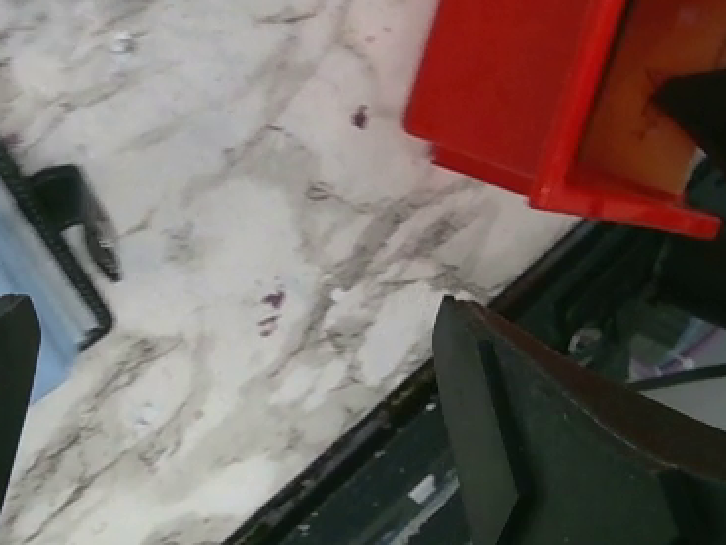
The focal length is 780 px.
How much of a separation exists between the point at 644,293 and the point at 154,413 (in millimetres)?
331

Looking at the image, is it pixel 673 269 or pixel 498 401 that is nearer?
pixel 498 401

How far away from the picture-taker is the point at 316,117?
288 mm

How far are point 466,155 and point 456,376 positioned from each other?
0.17 m

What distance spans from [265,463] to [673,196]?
0.21 m

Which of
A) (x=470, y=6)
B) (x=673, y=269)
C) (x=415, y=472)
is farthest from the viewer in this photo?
(x=673, y=269)

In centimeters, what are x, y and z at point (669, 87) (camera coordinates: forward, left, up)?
(34.6, -13.2, 8.0)

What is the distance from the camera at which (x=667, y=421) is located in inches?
3.66

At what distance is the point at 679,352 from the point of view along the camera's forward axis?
1.923 feet

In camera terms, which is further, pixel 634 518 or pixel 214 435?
pixel 214 435

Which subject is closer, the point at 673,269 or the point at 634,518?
the point at 634,518

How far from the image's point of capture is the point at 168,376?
0.29 m

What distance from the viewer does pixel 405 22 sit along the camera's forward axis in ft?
0.98

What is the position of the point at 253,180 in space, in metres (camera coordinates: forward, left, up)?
(0.280, 0.040, 0.034)

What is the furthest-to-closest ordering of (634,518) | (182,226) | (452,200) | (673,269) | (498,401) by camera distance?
1. (673,269)
2. (452,200)
3. (182,226)
4. (498,401)
5. (634,518)

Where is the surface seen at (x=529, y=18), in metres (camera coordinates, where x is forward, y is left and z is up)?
(0.275, -0.058, 0.089)

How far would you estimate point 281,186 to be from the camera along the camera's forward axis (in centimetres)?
29.0

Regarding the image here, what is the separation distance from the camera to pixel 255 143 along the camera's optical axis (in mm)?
274

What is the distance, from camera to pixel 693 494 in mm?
69

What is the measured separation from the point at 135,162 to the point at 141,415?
9.9cm

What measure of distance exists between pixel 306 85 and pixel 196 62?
48 millimetres

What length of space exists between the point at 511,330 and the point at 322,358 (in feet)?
0.73

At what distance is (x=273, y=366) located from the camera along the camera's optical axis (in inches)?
12.74
